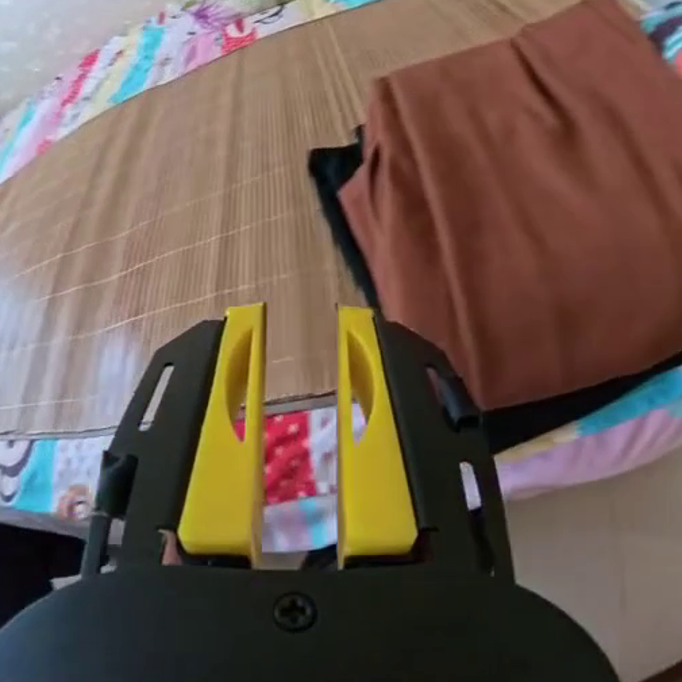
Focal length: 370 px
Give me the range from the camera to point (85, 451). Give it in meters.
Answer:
About 0.374 m
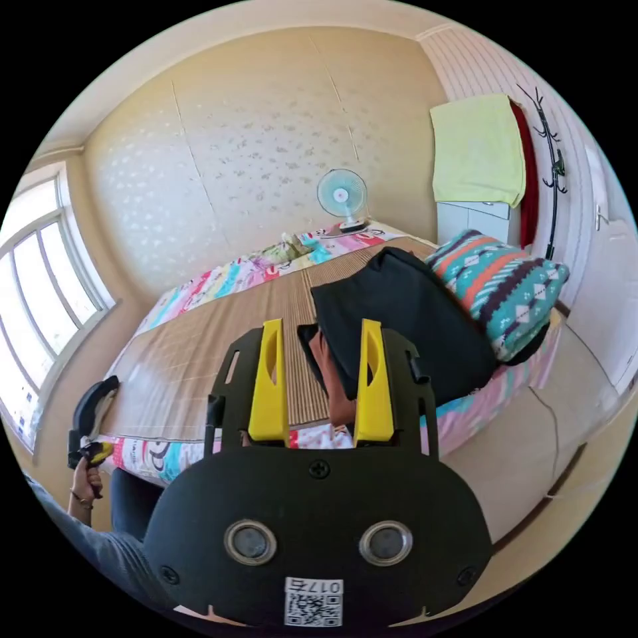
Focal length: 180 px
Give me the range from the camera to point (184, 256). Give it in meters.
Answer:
About 1.499 m
